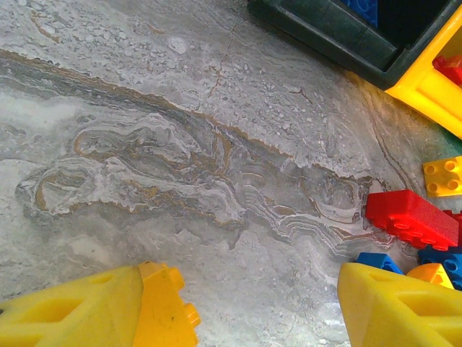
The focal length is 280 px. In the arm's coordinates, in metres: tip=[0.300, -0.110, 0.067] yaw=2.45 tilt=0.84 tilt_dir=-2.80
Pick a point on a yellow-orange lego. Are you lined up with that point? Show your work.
Yellow-orange lego: at (164, 307)
Going straight down, the gripper lands at: (184, 269)
Error right in the image ≈ -0.019 m
Error up in the image ≈ -0.010 m
Image right, in the arm's axes = (cos(yaw), sin(yaw)) = (cos(2.45), sin(2.45)) = (-0.770, 0.638)
Image up, in the arm's axes = (-sin(yaw), cos(yaw)) = (-0.638, -0.770)
Move = error right × image right + error up × image up = -0.019 × (-0.770, 0.638) + (-0.010) × (-0.638, -0.770) = (0.021, -0.004) m
Goal = tip + move = (0.300, -0.110) + (0.021, -0.004) = (0.321, -0.114) m
Length of the move = √(0.021² + (-0.004)²) = 0.021 m
Lined up (within 0.02 m)? 0.021 ≥ 0.02, so no
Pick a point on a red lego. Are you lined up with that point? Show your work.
Red lego: at (411, 217)
Going straight down, the gripper lands at: (184, 269)
Error right in the image ≈ 0.143 m
Error up in the image ≈ 0.028 m
Image right, in the arm's axes = (cos(yaw), sin(yaw)) = (cos(2.45), sin(2.45)) = (-0.770, 0.638)
Image up, in the arm's axes = (-sin(yaw), cos(yaw)) = (-0.638, -0.770)
Move = error right × image right + error up × image up = 0.143 × (-0.770, 0.638) + 0.028 × (-0.638, -0.770) = (-0.128, 0.070) m
Goal = tip + move = (0.300, -0.110) + (-0.128, 0.070) = (0.172, -0.040) m
Length of the move = √((-0.128)² + 0.070²) = 0.146 m
Lined up (within 0.02 m)? 0.146 ≥ 0.02, so no
